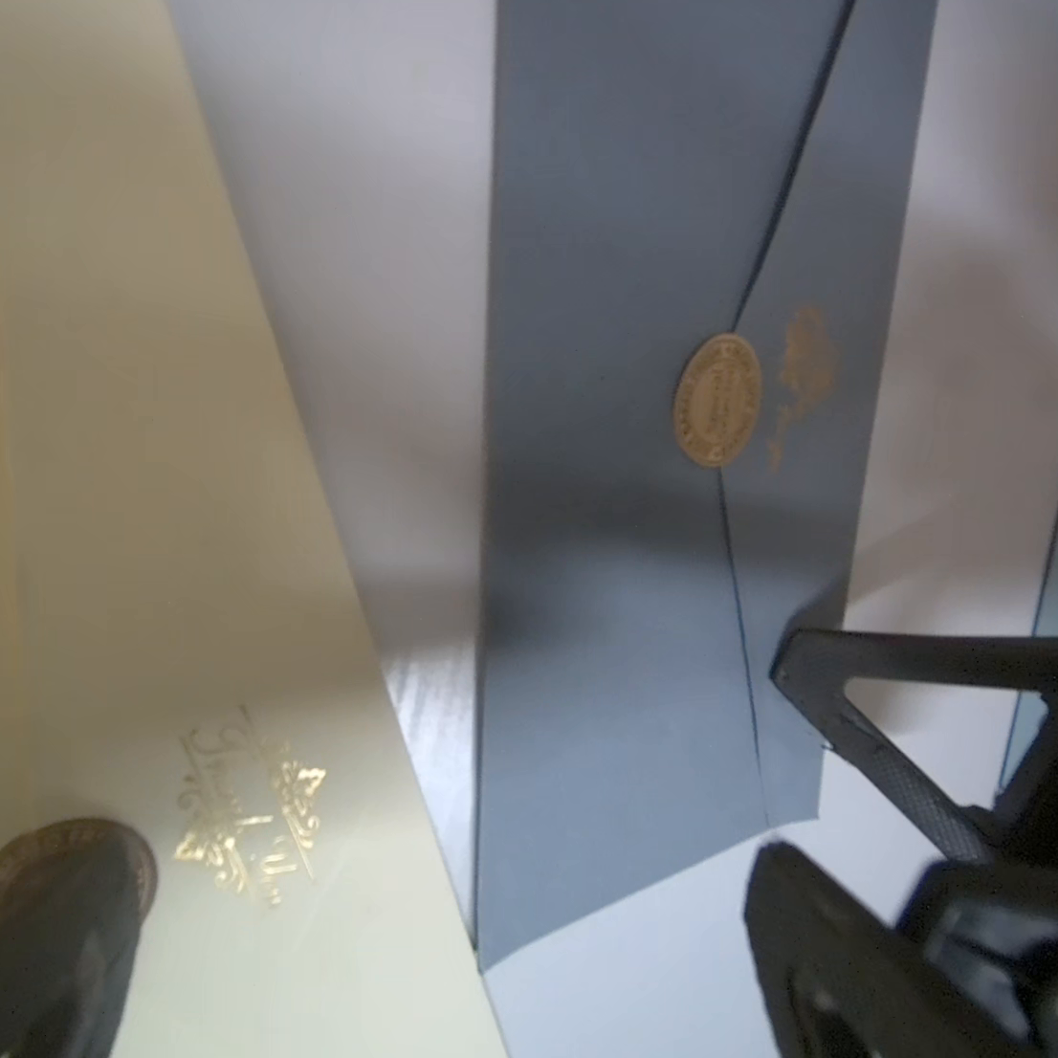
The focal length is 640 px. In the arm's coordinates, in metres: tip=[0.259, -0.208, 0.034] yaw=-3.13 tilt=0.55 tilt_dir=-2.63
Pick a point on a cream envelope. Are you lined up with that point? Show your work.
Cream envelope: at (173, 537)
Going straight down, the gripper lands at: (375, 780)
Error right in the picture ≈ -0.030 m
Error up in the picture ≈ 0.046 m
Picture right, in the arm's axes = (cos(yaw), sin(yaw)) = (cos(-3.13), sin(-3.13)) = (-1.000, -0.012)
Picture up, in the arm's axes = (-sin(yaw), cos(yaw)) = (0.012, -1.000)
Move = error right · picture right + error up · picture up = -0.030 · (-1.000, -0.012) + 0.046 · (0.012, -1.000) = (0.031, -0.046) m
Target = tip + move = (0.259, -0.208) + (0.031, -0.046) = (0.290, -0.254) m
Length of the move = √(0.031² + (-0.046)²) = 0.055 m
Lined up (within 0.02 m)? 0.055 ≥ 0.02, so no
